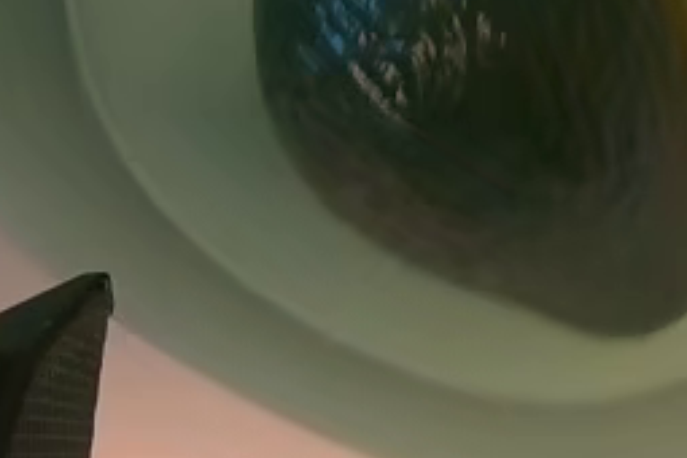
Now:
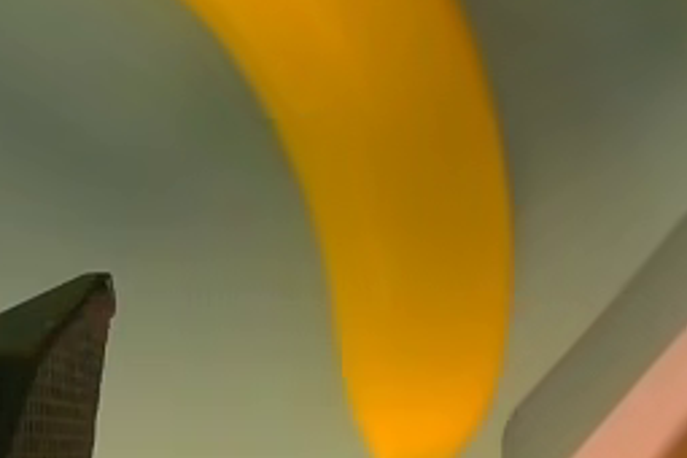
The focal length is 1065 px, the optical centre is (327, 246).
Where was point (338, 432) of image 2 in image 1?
out of view
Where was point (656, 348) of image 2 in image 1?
out of view
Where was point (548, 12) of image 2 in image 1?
out of view
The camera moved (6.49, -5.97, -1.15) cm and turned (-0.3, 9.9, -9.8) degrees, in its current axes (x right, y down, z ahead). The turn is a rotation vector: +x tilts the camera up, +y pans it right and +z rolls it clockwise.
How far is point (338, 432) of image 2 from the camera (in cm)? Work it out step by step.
In image 1: out of view, so can't triangulate
Estimated depth ≈ 21.7 cm
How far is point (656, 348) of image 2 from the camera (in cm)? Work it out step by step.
In image 1: out of view, so can't triangulate
Estimated depth ≈ 23.8 cm
